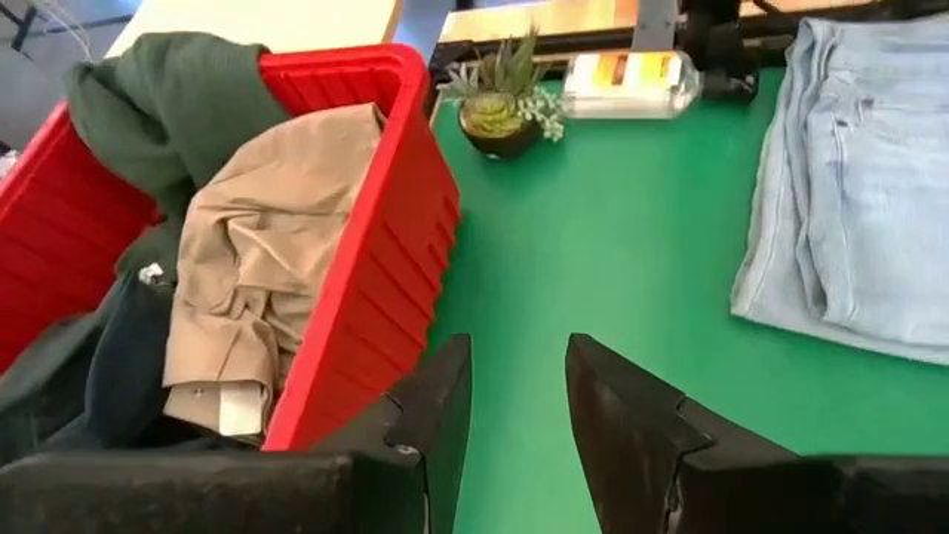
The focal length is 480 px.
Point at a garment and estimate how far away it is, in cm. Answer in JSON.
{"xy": [269, 212], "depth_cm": 50.1}
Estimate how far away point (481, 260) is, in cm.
56.7
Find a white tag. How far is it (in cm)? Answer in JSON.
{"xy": [242, 393], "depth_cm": 42.2}
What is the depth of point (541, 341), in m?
0.501
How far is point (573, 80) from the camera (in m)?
0.593
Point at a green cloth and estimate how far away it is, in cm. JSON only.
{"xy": [172, 103], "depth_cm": 49.7}
